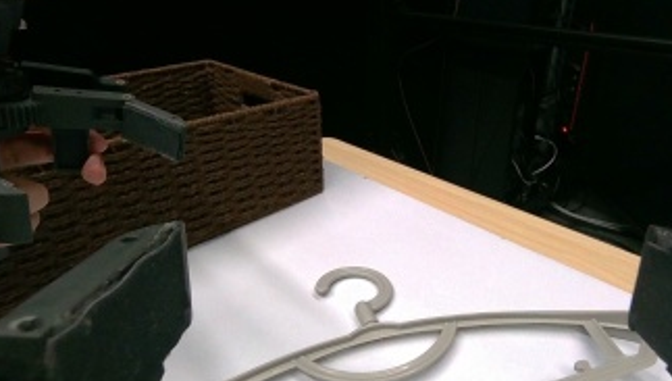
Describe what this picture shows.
A grey plastic hanger lies on a white table with a wooden edge, near a brown woven basket, with dark gripper parts and a person's fingers also in view.
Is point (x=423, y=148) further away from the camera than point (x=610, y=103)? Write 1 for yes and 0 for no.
1
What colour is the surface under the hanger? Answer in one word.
White
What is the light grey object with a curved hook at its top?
It is a plastic clothes hanger.
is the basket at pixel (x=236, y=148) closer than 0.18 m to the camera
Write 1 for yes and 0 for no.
0
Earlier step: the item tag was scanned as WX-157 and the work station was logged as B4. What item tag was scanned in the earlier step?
WX-157
